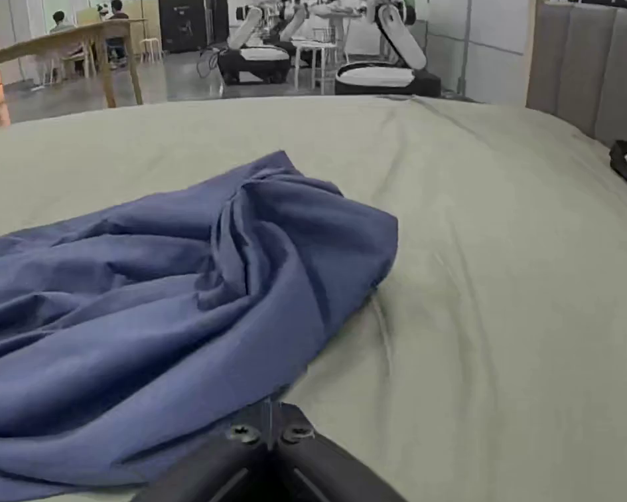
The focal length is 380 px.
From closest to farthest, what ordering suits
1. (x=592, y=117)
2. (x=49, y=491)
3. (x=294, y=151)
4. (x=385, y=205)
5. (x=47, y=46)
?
(x=49, y=491) < (x=385, y=205) < (x=294, y=151) < (x=592, y=117) < (x=47, y=46)

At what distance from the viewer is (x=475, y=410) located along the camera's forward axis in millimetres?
210

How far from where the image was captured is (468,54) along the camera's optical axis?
9.328 ft

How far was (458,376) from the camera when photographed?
231 mm

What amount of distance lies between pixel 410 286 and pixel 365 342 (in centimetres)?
7.5

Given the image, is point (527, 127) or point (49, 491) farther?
point (527, 127)

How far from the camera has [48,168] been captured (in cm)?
53.0

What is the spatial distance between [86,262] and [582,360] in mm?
390

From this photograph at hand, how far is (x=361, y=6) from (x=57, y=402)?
12.903 ft

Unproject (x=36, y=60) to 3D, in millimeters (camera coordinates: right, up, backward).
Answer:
(-4693, 3324, -4741)

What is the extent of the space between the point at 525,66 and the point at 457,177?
0.82m

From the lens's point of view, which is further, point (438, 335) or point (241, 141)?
point (241, 141)

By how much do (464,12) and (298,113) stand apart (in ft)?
9.77

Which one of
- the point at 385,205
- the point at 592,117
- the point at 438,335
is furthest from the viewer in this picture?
the point at 592,117

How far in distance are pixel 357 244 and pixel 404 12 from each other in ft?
8.19

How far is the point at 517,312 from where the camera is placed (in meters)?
0.28

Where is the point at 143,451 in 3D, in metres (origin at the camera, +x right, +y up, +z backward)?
(-0.086, -0.106, -0.165)

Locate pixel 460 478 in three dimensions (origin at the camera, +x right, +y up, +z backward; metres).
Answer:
(0.083, -0.122, -0.173)

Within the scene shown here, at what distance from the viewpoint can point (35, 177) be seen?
19.55 inches

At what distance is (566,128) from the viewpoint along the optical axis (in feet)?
2.62

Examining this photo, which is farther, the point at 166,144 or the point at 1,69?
the point at 1,69

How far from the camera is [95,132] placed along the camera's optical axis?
2.313 ft

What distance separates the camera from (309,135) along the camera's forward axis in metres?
0.65
